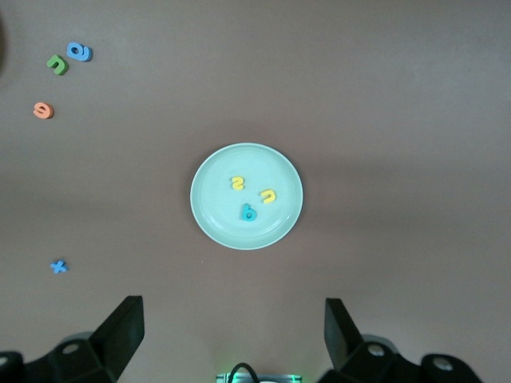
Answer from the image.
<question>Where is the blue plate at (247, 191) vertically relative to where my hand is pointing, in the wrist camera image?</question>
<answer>up by 0.015 metres</answer>
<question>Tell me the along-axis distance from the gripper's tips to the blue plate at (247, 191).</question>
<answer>0.402 metres</answer>
